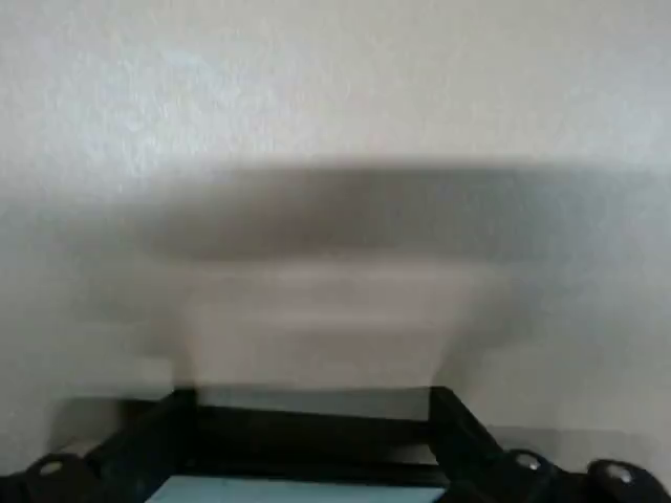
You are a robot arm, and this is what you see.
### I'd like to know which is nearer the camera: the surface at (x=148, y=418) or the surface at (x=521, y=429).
surface at (x=148, y=418)

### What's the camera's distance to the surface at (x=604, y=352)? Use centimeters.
14

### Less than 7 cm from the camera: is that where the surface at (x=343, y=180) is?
Nope.

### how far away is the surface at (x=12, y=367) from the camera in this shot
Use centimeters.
13

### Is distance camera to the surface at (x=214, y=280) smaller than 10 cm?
Nope.

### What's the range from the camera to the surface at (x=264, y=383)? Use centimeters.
13

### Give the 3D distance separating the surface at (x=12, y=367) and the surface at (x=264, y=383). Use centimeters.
8

